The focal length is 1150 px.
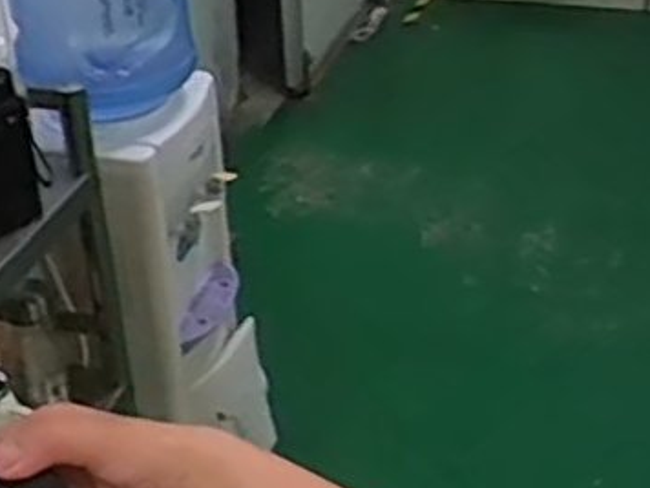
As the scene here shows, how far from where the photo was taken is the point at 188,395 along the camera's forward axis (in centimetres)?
162.2

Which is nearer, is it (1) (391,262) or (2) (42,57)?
(2) (42,57)

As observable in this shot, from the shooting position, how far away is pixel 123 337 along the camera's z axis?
1.53m

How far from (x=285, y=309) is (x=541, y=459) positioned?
1.693 ft

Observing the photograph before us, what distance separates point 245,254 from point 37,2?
30.10 inches

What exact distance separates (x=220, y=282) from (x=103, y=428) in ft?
3.83

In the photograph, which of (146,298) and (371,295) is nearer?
(146,298)

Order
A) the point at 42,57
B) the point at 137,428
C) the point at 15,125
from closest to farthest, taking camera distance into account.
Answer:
the point at 137,428 → the point at 15,125 → the point at 42,57

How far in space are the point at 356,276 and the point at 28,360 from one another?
2.447ft

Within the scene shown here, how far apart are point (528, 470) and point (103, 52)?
96.2 cm

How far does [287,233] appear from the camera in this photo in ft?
6.83

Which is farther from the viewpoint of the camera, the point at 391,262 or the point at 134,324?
the point at 391,262

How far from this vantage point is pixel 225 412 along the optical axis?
1721 millimetres

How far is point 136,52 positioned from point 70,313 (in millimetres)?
352

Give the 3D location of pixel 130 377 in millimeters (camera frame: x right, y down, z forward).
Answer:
(-263, 180, 1540)

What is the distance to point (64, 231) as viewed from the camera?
1.43m

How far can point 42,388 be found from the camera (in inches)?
57.85

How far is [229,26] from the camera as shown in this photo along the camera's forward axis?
2.93m

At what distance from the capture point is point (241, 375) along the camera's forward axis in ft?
5.88

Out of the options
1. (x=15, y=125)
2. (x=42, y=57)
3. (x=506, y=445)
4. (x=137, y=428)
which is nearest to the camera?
(x=137, y=428)

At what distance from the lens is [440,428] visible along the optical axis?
1.92 metres

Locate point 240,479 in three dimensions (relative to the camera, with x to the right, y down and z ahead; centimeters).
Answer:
(-4.0, 11.1, 54.2)

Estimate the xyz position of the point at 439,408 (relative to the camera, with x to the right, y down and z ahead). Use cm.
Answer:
(18.8, 27.2, 192.1)
